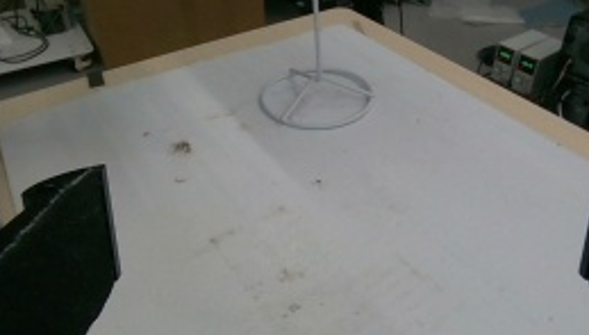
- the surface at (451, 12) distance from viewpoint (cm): 257.6
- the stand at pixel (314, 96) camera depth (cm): 60.3
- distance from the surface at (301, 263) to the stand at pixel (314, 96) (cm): 26.1
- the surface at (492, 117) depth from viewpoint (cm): 55.7
